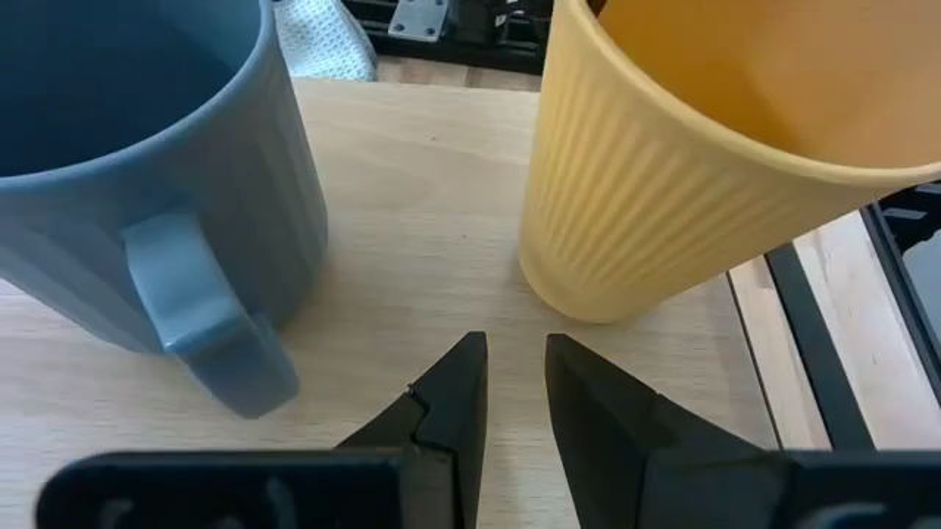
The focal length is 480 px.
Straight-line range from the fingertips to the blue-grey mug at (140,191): 81 mm.
